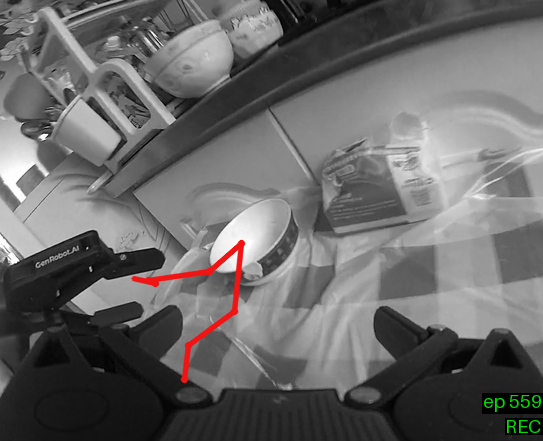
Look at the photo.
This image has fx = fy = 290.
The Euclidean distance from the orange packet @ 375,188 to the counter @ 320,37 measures 144mm.
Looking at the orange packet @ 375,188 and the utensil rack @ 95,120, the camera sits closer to the orange packet.
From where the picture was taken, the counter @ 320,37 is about 223mm away.
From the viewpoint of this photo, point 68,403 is 41mm away.
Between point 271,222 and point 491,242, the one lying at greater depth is point 271,222.
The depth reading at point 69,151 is 524mm.
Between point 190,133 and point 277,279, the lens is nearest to point 277,279.
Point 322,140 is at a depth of 325mm.
